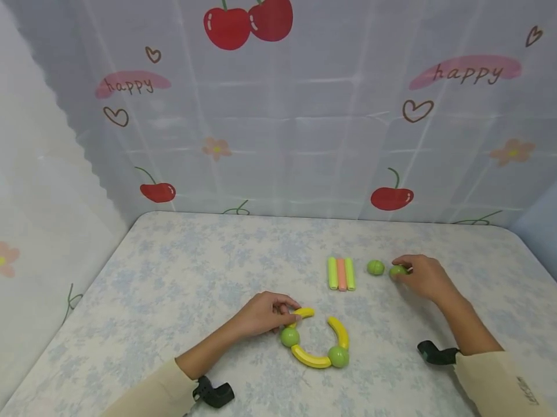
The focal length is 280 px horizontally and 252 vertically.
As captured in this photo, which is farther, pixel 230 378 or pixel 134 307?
pixel 134 307

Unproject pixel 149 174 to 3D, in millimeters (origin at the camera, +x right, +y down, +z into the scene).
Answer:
(-339, -99, 701)

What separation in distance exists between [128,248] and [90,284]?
5.00 inches

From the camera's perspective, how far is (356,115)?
0.56m

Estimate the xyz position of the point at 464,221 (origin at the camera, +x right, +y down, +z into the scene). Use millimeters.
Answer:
(473, 38, 755)

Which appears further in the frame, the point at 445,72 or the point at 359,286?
the point at 359,286

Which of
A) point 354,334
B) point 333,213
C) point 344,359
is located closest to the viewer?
point 344,359

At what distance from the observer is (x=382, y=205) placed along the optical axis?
0.73 meters

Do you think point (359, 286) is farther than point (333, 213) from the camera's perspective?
No

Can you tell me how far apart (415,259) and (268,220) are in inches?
14.47

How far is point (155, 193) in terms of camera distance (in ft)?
2.46

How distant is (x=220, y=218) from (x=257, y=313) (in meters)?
0.37

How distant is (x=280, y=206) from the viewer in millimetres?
751

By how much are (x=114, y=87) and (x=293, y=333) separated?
0.64m

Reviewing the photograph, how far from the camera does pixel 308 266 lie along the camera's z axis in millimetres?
651

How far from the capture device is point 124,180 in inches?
27.19

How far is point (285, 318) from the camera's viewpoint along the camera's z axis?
51.4 centimetres

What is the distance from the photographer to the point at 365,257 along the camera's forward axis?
67.6cm

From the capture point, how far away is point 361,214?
75.5 centimetres

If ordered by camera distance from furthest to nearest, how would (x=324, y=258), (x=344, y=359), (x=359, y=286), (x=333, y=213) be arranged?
(x=333, y=213) → (x=324, y=258) → (x=359, y=286) → (x=344, y=359)

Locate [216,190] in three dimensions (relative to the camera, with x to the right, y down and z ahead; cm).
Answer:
(-16.9, -5.3, 73.7)

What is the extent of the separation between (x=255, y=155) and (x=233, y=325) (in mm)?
401

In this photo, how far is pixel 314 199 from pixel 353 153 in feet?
0.55
